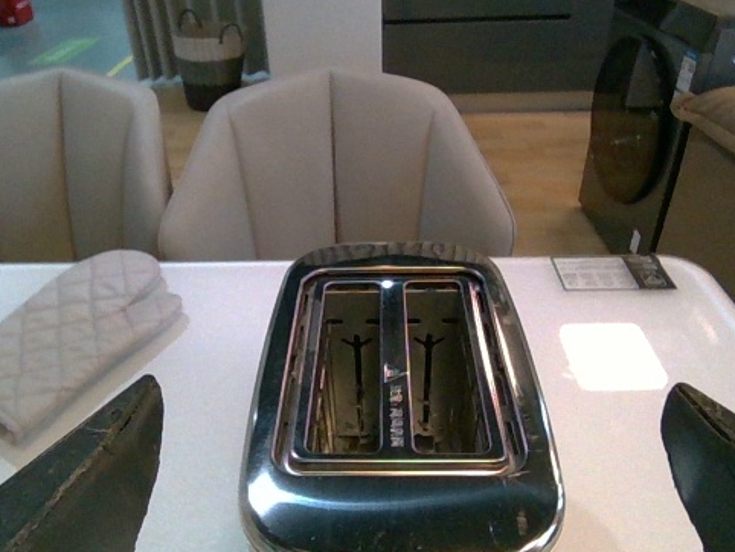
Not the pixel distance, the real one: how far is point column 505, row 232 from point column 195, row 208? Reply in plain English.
Point column 195, row 208 lies at a distance from point column 505, row 232 of about 43.0 cm.
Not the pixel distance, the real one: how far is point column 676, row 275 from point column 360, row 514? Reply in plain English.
Point column 360, row 514 lies at a distance from point column 676, row 275 of about 62.0 cm.
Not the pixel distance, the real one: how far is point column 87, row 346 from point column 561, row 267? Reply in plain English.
Point column 561, row 267 lies at a distance from point column 87, row 346 of about 55.1 cm.
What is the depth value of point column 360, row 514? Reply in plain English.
Measured from the camera, point column 360, row 514 is 26.5 cm away.
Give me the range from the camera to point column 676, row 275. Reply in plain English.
Point column 676, row 275 is at a depth of 74.4 cm.
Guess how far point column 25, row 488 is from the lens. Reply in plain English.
In camera coordinates, point column 25, row 488 has a depth of 7.2 cm.
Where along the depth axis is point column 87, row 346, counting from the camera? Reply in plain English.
From where the picture was taken, point column 87, row 346 is about 60.0 cm away.
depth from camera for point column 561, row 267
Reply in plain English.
In this image, the depth of point column 561, row 267 is roughly 76.0 cm.
